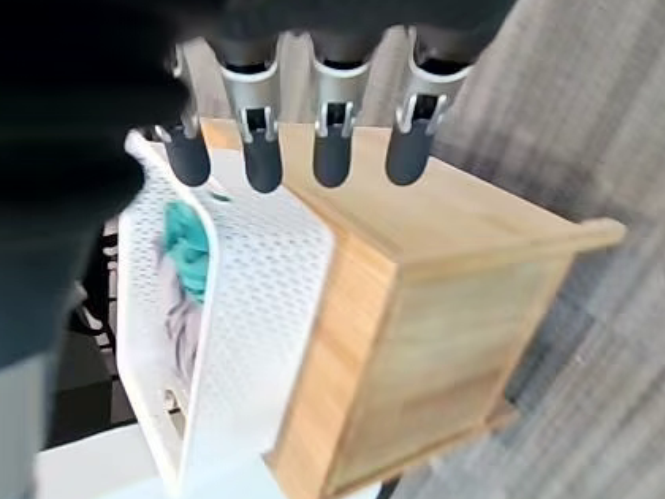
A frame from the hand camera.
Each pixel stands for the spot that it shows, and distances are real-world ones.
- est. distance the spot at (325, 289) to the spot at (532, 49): 40.8 centimetres
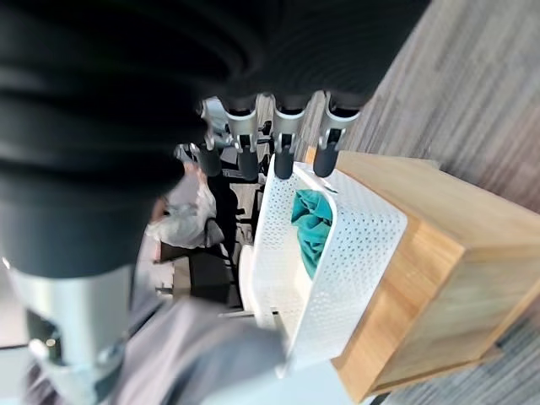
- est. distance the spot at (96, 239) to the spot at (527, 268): 52.3 centimetres
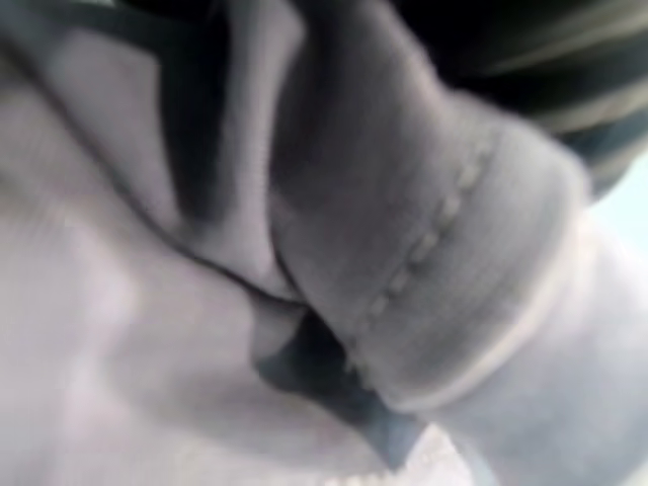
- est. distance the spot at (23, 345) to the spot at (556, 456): 10.7 centimetres
